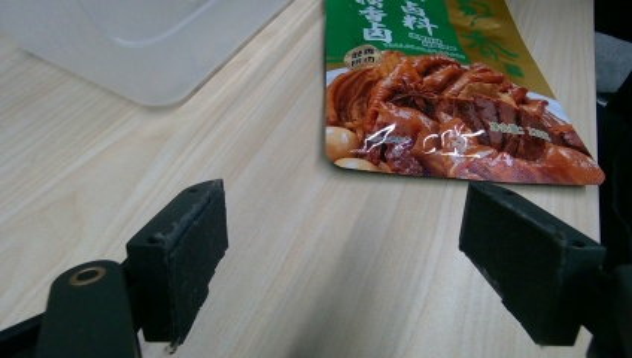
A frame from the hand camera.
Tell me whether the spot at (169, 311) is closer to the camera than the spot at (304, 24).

yes

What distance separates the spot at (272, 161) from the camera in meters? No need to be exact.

approx. 0.18 m

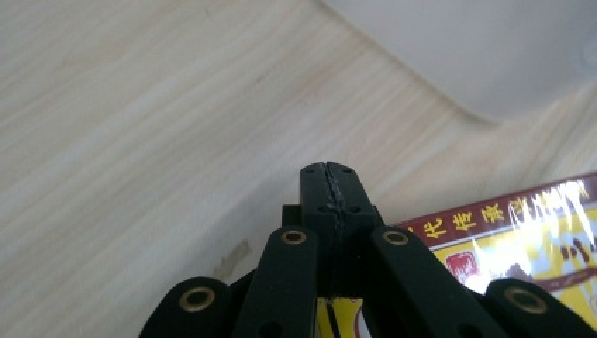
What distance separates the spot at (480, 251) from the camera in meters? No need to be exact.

approx. 0.12 m

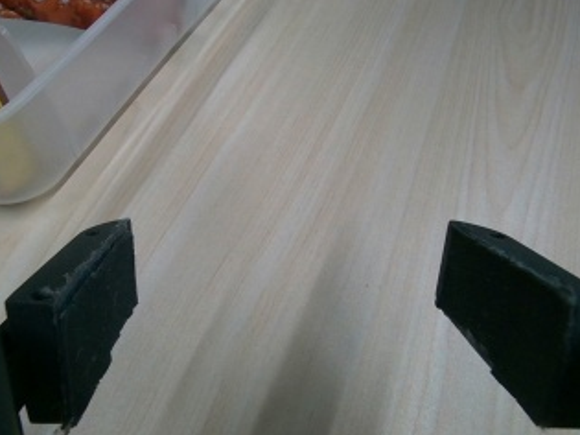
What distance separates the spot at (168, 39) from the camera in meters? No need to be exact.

approx. 0.19 m

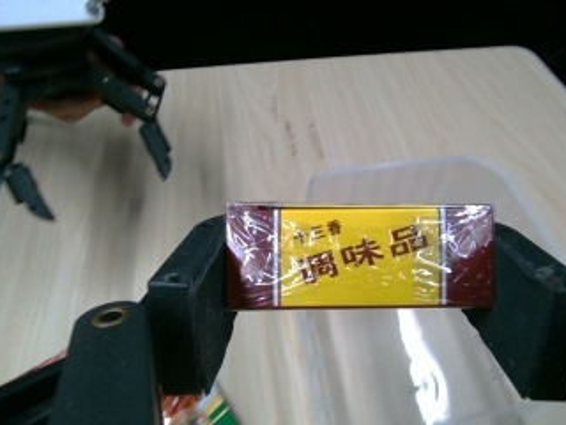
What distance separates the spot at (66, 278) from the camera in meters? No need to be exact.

approx. 0.30 m

